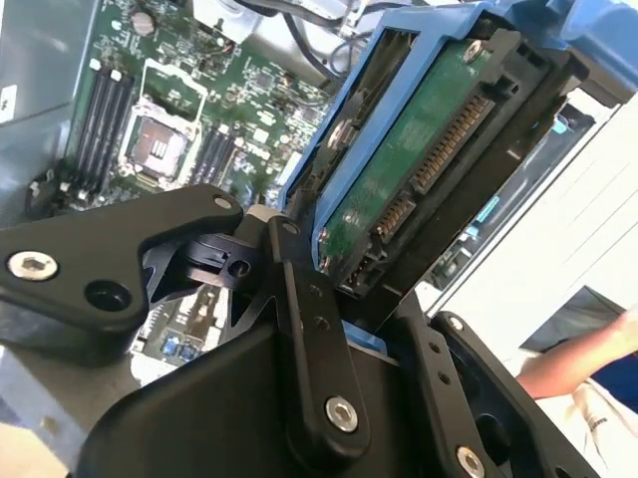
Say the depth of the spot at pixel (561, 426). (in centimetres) 87.2 centimetres
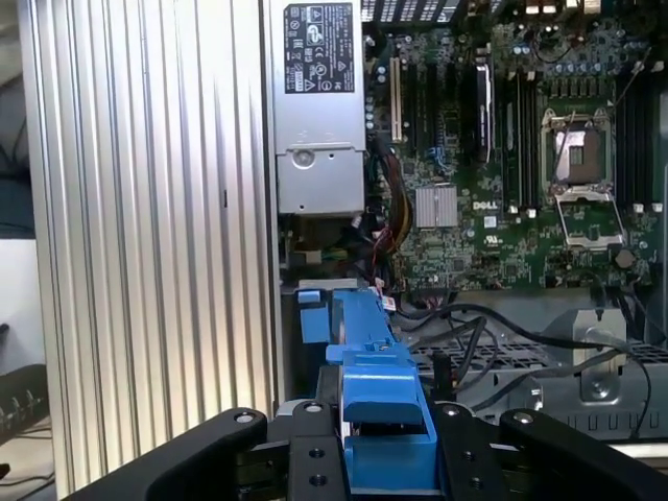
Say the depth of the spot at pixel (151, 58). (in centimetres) 46.6 centimetres
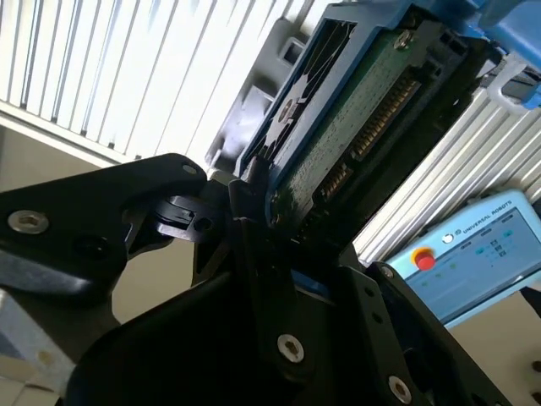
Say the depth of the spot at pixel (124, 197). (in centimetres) 8.6 centimetres
